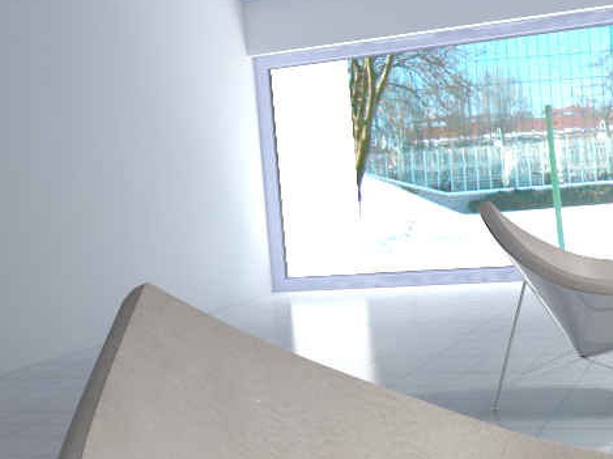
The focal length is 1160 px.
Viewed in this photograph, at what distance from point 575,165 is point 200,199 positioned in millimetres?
3735

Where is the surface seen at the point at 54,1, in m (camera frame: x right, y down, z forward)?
(-1.53, -1.38, 6.91)

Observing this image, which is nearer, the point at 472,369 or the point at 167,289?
the point at 472,369

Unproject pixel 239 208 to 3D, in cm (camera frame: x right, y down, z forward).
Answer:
(-54, -17, 933)

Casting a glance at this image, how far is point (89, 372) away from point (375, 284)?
3.98 metres

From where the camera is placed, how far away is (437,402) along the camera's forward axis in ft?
14.8

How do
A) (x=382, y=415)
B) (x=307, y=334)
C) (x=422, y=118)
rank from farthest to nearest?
(x=422, y=118), (x=307, y=334), (x=382, y=415)

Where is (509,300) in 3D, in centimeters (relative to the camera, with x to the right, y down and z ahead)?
(135, 47, 789)

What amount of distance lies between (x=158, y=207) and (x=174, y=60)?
1.14m

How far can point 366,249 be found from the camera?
1130 centimetres

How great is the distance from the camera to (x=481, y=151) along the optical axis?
10.9 meters

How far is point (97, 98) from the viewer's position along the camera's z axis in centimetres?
732

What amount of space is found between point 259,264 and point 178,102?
71.2 inches

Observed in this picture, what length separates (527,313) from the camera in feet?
23.3

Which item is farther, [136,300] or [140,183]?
[140,183]

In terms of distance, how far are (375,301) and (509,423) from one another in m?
4.43

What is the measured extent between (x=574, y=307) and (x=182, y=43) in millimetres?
5275

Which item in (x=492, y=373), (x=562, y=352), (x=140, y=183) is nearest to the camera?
(x=492, y=373)

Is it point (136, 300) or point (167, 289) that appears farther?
point (167, 289)

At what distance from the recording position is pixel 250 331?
7.22m

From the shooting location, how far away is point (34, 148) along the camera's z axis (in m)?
6.61

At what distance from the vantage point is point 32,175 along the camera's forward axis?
21.5ft

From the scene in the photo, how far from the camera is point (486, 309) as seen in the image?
746 centimetres
